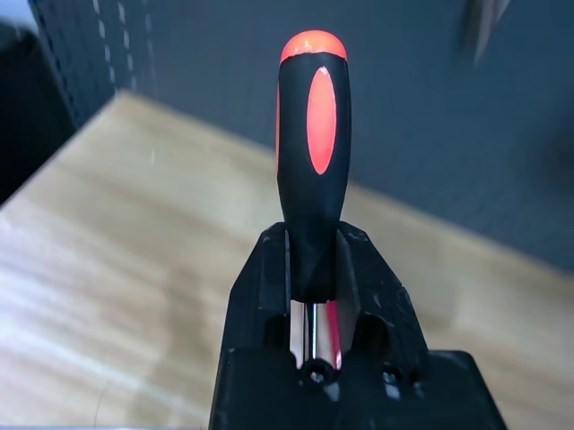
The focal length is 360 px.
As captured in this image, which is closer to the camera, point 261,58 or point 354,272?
point 354,272

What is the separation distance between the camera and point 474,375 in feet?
0.203

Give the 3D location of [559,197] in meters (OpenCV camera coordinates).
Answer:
(0.237, -0.015, 0.301)

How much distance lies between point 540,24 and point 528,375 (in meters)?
0.264

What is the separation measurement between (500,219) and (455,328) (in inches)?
4.72

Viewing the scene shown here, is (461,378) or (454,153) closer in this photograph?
(461,378)

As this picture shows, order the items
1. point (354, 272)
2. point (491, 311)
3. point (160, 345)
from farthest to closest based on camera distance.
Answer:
point (491, 311) → point (160, 345) → point (354, 272)

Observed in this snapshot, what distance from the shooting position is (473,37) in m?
0.223

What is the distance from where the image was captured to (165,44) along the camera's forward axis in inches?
11.88

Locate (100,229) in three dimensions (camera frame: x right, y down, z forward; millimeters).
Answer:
(-146, 12, 280)

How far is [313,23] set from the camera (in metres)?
0.248

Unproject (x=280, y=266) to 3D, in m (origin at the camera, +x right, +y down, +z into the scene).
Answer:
(-0.001, 0.014, 0.099)

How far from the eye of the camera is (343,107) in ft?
0.368

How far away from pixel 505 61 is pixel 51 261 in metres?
0.345

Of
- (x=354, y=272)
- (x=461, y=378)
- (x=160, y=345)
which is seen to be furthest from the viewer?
(x=160, y=345)

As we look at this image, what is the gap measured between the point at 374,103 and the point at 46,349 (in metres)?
0.295

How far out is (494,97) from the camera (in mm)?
250

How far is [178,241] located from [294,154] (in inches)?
7.94

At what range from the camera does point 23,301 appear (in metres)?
0.242

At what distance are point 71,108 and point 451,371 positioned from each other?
0.474 m

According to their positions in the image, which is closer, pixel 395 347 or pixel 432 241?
pixel 395 347

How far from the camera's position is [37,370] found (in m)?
0.223

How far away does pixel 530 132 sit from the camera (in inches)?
10.36
